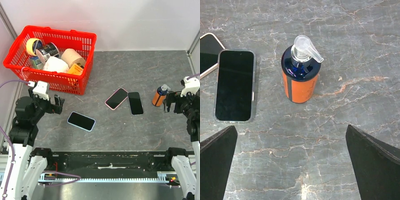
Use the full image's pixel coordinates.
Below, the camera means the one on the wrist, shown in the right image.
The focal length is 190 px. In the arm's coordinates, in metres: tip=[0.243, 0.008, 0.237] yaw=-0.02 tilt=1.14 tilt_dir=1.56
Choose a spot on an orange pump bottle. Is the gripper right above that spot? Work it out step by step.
Orange pump bottle: at (300, 76)
Going straight down, the gripper lands at: (293, 146)
Error right in the picture ≈ 0.011 m
Error up in the picture ≈ 0.085 m
Picture right, in the arm's axes = (cos(yaw), sin(yaw)) = (cos(-0.02), sin(-0.02)) = (1.000, -0.020)
Picture up, in the arm's axes = (-sin(yaw), cos(yaw)) = (0.020, 1.000)
Move = error right × picture right + error up × picture up = 0.011 × (1.000, -0.020) + 0.085 × (0.020, 1.000) = (0.013, 0.085) m
Goal = tip + move = (0.243, 0.008) + (0.013, 0.085) = (0.256, 0.093) m
Distance to move = √(0.013² + 0.085²) = 0.086 m
Lined up (within 0.02 m)? 0.086 ≥ 0.02, so no
